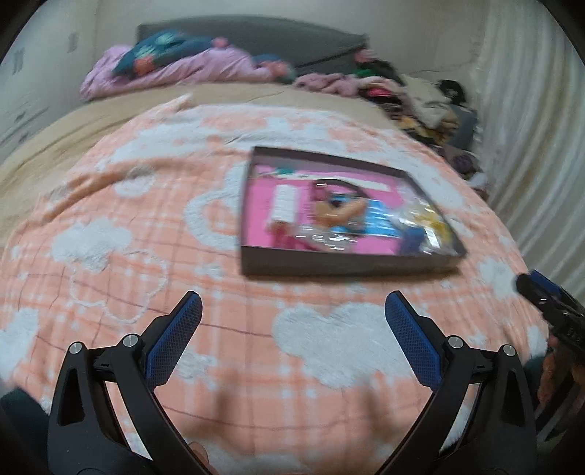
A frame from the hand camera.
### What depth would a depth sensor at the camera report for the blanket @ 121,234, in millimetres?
213 mm

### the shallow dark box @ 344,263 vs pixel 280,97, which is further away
pixel 280,97

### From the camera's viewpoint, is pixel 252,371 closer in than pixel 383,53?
yes

